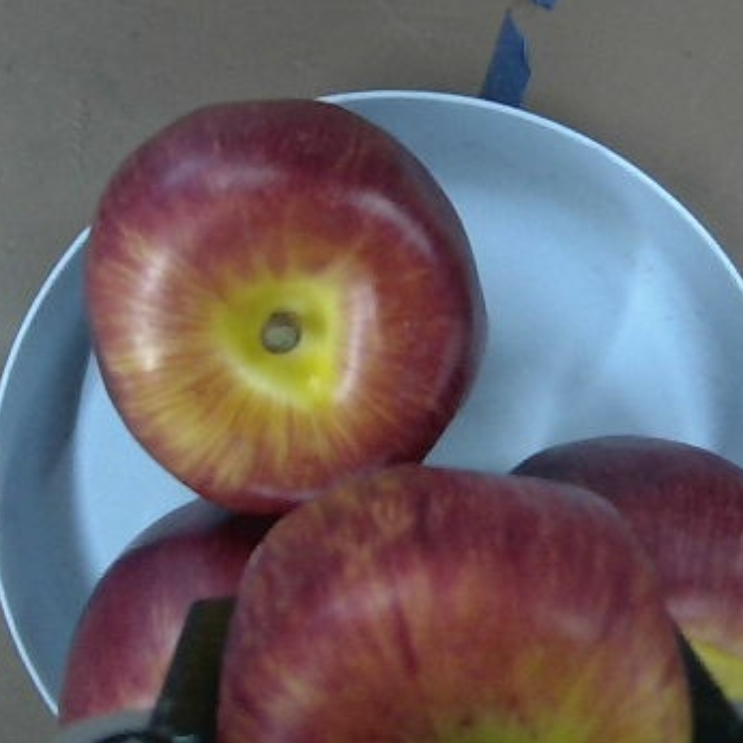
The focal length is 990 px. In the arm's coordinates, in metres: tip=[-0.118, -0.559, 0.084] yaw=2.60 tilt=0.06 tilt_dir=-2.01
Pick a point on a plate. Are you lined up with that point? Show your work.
Plate: at (628, 325)
Where the gripper would land: (405, 514)
Error right in the picture ≈ 0.052 m
Error up in the picture ≈ 0.047 m
Picture right, in the arm's axes = (cos(yaw), sin(yaw)) = (cos(2.60), sin(2.60)) = (-0.857, 0.516)
Picture up, in the arm's axes = (-sin(yaw), cos(yaw)) = (-0.516, -0.857)
Move = error right × picture right + error up × picture up = 0.052 × (-0.857, 0.516) + 0.047 × (-0.516, -0.857) = (-0.069, -0.013) m
Goal = tip + move = (-0.118, -0.559) + (-0.069, -0.013) = (-0.187, -0.572) m
Distance to move = √((-0.069)² + (-0.013)²) = 0.070 m
Lined up (within 0.02 m)? 0.070 ≥ 0.02, so no
